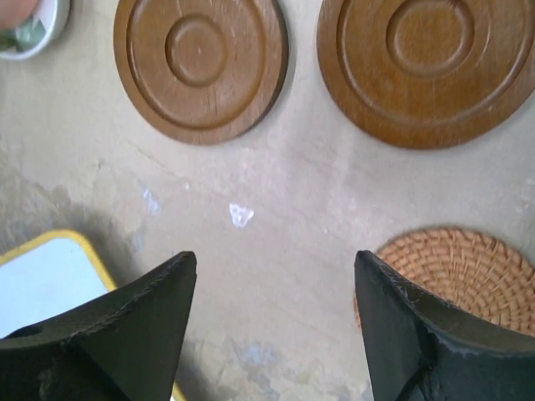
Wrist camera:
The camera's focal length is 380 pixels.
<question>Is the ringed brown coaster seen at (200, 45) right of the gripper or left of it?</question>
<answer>left</answer>
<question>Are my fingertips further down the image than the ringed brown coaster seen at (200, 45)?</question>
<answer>Yes</answer>
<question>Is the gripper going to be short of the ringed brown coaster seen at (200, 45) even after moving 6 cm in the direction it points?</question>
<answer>Yes</answer>
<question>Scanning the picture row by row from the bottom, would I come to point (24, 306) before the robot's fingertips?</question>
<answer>Yes</answer>
